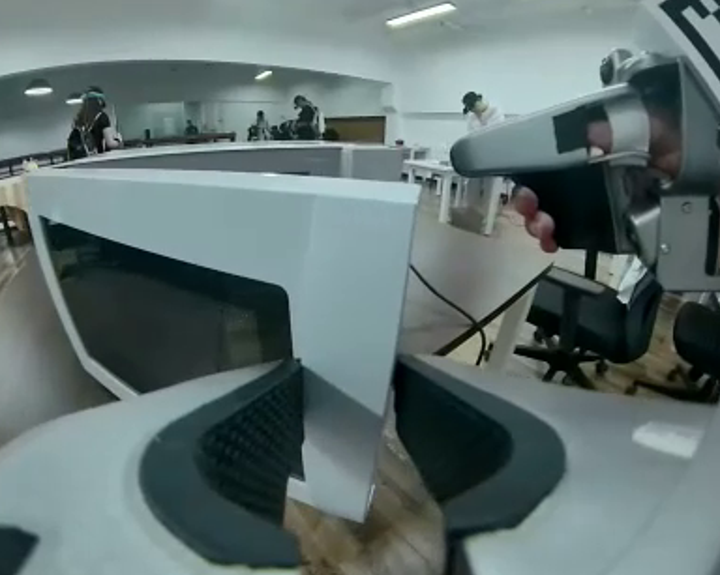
1. Could you estimate how far the spot at pixel (486, 193) is from the camera?
About 10.1ft.
2. Determine whether the spot at pixel (306, 57) is positioned at a distance of less than 30ft from the camera.
Yes.
3. Guess how far the spot at pixel (171, 55) is from the lens.
About 8.7ft.
4. What's the depth to the spot at pixel (501, 220)?
About 12.2ft.
